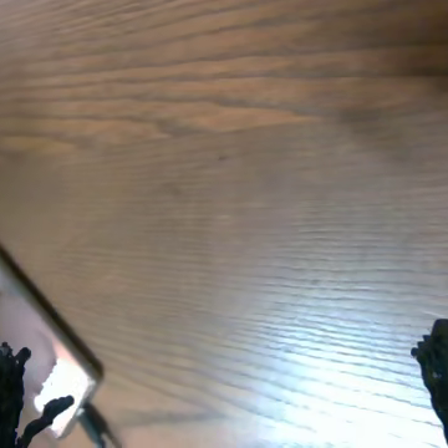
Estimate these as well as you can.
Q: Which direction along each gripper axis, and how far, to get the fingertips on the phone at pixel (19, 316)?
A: 16.1 cm to the left / 14.3 cm down / 20.3 cm forward
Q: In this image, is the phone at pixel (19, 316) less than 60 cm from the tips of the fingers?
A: Yes
